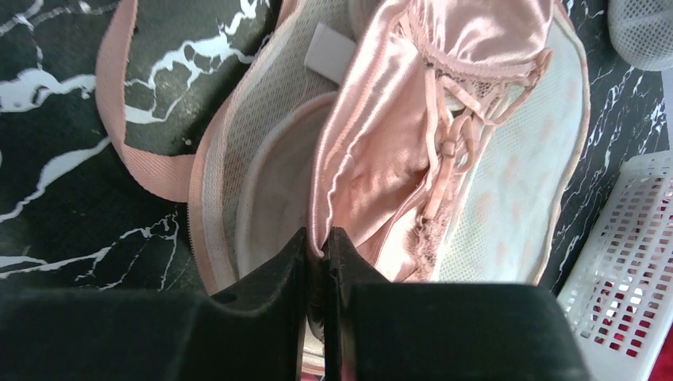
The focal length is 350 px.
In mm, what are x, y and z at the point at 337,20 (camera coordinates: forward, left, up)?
(176, 0, 89)

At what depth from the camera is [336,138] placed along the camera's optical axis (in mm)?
147

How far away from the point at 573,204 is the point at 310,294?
1.296 ft

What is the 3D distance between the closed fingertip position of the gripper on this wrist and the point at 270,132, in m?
0.054

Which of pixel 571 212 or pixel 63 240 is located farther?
pixel 571 212

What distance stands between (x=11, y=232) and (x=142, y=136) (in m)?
0.059

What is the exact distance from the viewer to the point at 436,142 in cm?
18.9

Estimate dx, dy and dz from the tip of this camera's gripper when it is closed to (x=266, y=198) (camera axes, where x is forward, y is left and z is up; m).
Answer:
(0.021, 0.027, 0.015)

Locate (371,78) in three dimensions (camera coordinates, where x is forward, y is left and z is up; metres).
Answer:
(0.153, -0.015, 0.051)

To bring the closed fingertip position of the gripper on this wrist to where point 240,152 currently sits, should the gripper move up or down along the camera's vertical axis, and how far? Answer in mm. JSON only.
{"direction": "up", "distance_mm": 36}

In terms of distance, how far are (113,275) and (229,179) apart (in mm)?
65

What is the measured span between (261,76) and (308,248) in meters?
0.082

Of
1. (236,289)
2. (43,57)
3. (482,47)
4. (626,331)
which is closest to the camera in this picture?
(236,289)

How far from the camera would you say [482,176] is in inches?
11.00

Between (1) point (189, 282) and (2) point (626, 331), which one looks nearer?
(1) point (189, 282)

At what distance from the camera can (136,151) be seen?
14.5cm

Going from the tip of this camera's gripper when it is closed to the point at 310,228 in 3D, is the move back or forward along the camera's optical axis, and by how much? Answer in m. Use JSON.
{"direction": "back", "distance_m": 0.019}

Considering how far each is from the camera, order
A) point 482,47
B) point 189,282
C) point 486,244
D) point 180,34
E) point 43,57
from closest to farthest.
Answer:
point 43,57
point 180,34
point 189,282
point 482,47
point 486,244

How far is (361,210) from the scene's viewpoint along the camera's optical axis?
6.71 inches

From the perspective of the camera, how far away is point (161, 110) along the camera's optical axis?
0.148 metres

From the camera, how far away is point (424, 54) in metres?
0.172

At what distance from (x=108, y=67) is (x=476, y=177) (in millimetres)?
250

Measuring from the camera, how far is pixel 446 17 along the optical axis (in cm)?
18.3

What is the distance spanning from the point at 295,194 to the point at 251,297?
10.7 centimetres

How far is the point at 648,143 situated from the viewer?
0.499m

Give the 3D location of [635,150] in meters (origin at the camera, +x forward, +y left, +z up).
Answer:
(0.475, -0.417, 0.061)
